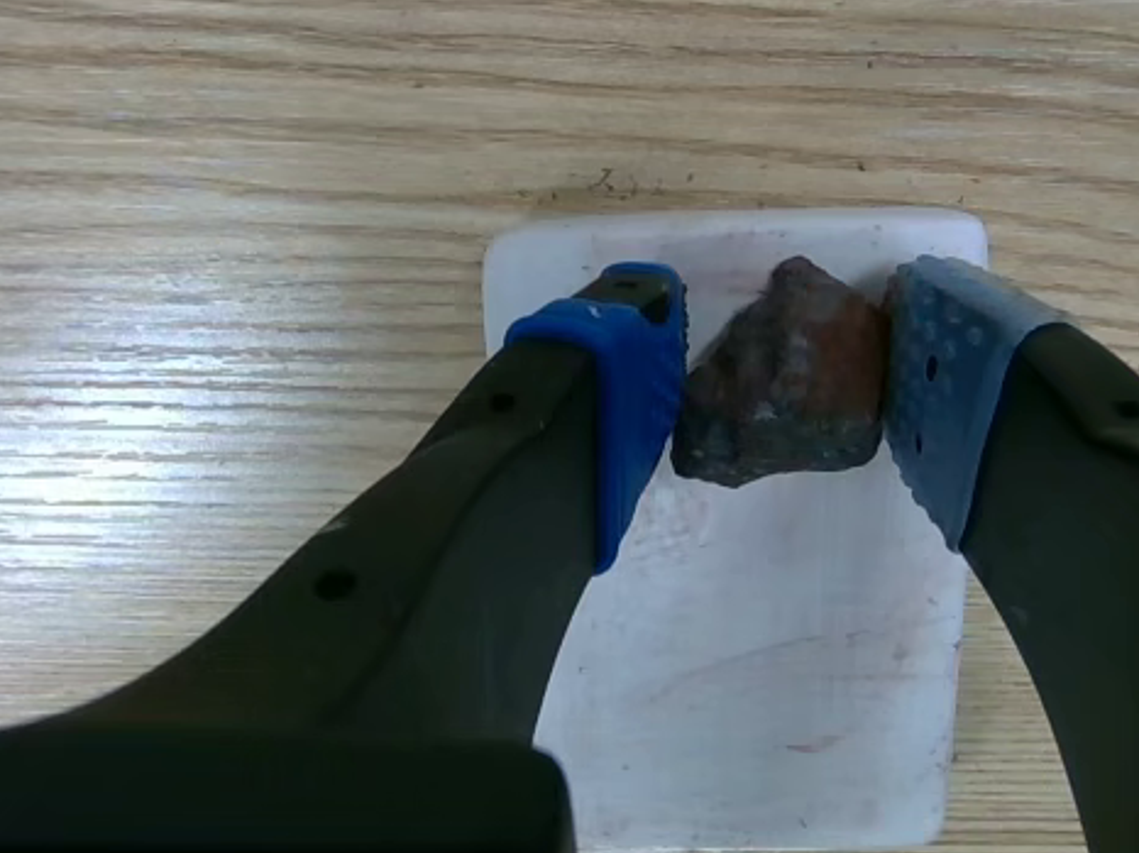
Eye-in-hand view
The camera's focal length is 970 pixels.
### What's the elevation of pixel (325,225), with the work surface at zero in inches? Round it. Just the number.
0

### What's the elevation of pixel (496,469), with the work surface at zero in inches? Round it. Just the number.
2

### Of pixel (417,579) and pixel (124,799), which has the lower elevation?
pixel (417,579)

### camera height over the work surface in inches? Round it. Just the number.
5

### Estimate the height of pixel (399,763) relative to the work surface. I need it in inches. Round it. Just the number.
3

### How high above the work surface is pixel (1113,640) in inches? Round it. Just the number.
2

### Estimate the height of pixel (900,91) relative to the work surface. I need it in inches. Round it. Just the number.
0

